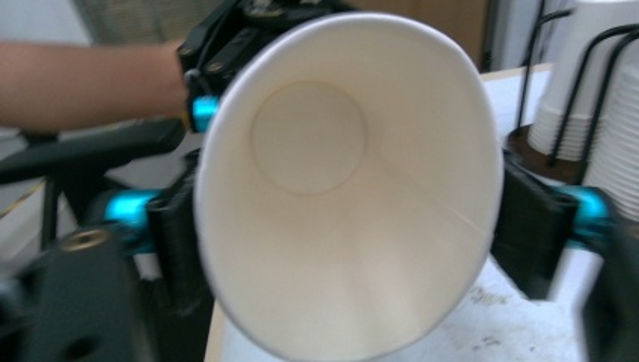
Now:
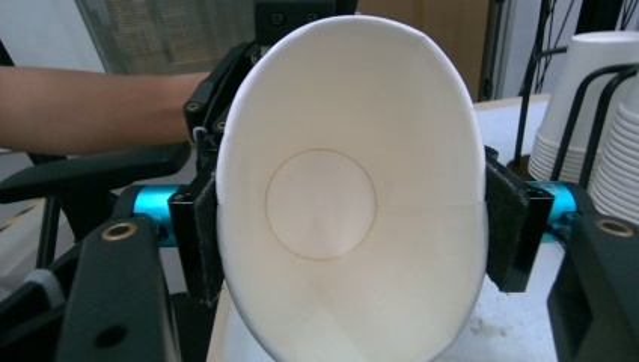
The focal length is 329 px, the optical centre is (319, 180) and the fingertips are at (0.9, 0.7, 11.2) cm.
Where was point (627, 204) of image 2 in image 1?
[629, 170]
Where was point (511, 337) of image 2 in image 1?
[511, 304]
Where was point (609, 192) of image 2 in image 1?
[611, 159]
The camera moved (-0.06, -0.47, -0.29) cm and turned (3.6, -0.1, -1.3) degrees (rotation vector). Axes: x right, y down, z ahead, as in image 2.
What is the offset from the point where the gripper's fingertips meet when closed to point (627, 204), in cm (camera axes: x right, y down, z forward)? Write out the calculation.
Match in image 1: (629, 170)
Lens distortion: small
With the camera's turn undone = (629, 170) rotated by (-3.6, 0.1, 1.3) degrees = (630, 198)
Disparity in y = 198 - 204 = -6 px, too small to triangulate
Depth by eye ≈ 22.0 cm
Right of the camera ≈ 20.8 cm
Down from the camera ≈ 1.6 cm
From the fingertips = (right, down, depth) - fingertips = (20.8, 1.6, 22.0) - (0.9, 0.7, 11.2) = (19.9, 0.9, 10.8) cm
Between the fingers? no
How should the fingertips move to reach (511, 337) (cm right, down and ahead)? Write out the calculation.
Match in image 1: (511, 304)
Lens distortion: small
With the camera's turn undone = (511, 304) rotated by (-3.6, 0.1, 1.3) degrees = (514, 333)
Disparity in y = 333 - 337 = -4 px, too small to triangulate
Depth by eye ≈ 20.5 cm
Right of the camera ≈ 12.1 cm
Down from the camera ≈ 9.9 cm
From the fingertips = (right, down, depth) - fingertips = (12.1, 9.9, 20.5) - (0.9, 0.7, 11.2) = (11.2, 9.2, 9.3) cm
Between the fingers? no
